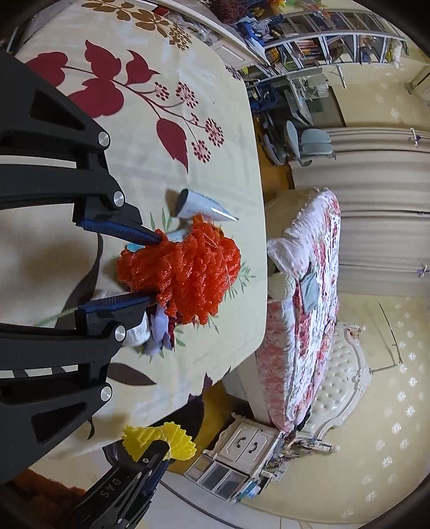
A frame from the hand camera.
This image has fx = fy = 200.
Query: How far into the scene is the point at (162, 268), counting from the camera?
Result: 0.101 m.
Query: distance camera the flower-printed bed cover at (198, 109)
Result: 0.265 m.
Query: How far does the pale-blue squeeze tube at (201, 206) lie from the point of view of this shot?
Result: 0.241 m.
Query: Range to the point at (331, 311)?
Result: 1.931 m.
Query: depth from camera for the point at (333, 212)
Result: 1.562 m.
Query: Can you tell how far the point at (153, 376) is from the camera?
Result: 0.222 m.
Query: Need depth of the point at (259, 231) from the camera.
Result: 0.420 m.
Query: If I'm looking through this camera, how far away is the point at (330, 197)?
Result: 1.542 m.
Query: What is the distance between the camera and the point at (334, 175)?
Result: 2.095 m.
